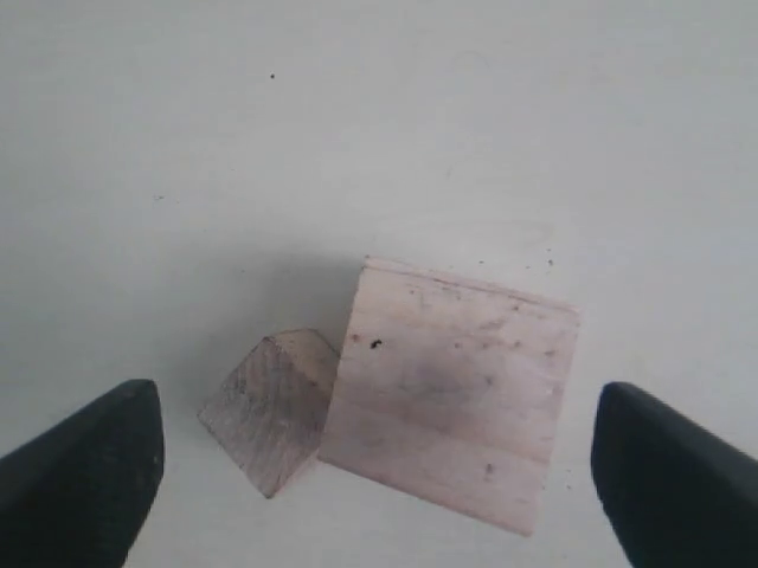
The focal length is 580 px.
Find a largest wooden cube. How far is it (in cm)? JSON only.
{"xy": [454, 372], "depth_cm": 15.6}
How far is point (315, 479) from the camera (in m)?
0.227
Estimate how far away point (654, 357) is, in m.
0.203
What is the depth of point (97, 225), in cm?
26.4
